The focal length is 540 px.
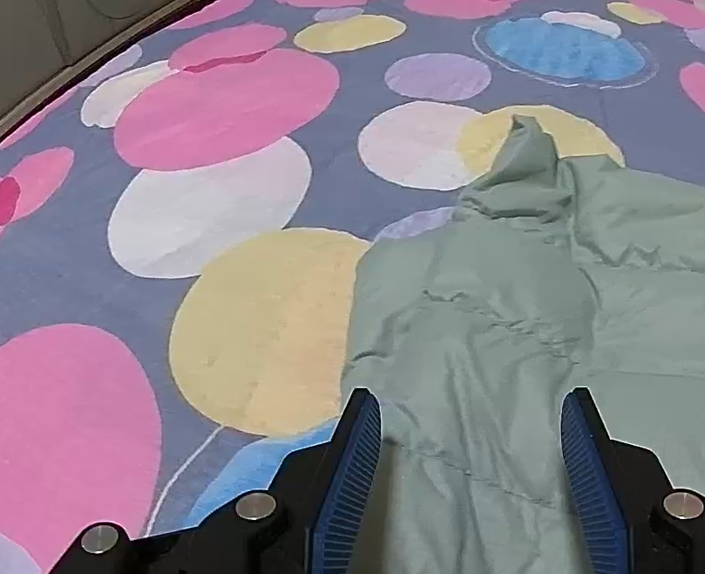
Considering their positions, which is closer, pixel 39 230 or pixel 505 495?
pixel 505 495

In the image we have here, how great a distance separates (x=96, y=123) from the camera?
37.3 cm

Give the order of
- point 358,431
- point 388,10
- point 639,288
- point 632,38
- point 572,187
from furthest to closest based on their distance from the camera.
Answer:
1. point 388,10
2. point 632,38
3. point 572,187
4. point 639,288
5. point 358,431

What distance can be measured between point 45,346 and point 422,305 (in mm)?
192

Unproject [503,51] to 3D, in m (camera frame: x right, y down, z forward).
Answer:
(0.115, -0.192, 0.393)

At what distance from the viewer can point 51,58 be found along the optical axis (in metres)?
1.652

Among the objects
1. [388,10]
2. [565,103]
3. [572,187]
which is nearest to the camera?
[572,187]

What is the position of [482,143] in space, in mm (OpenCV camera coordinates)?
(75, -85, 304)

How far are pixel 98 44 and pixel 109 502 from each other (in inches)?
84.87

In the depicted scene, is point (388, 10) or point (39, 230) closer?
point (39, 230)

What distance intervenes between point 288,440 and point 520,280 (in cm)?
10.3

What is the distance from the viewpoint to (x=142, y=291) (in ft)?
0.829

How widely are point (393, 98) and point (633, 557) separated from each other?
1.087 ft

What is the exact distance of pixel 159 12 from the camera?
2.043 m

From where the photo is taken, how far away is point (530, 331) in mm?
161

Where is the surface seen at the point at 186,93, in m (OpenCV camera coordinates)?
(-0.134, -0.145, 0.385)

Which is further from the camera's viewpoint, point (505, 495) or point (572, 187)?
point (572, 187)

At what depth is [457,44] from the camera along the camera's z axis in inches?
16.02

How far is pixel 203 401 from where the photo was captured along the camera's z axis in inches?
8.26

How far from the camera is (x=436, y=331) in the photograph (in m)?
0.160

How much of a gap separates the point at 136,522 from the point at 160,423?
0.139 ft

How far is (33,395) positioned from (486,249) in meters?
0.214

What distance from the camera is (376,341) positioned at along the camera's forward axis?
0.171 meters
